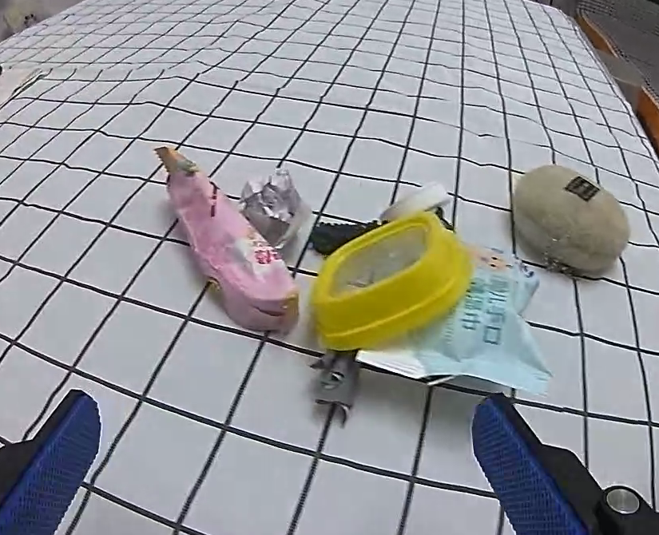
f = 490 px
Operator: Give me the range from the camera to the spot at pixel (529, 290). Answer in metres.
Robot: 0.238 metres
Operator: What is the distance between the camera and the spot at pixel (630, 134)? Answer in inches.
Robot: 16.3 inches
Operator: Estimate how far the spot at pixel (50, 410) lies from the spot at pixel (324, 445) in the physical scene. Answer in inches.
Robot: 4.7 inches
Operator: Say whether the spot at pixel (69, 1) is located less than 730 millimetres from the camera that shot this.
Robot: no
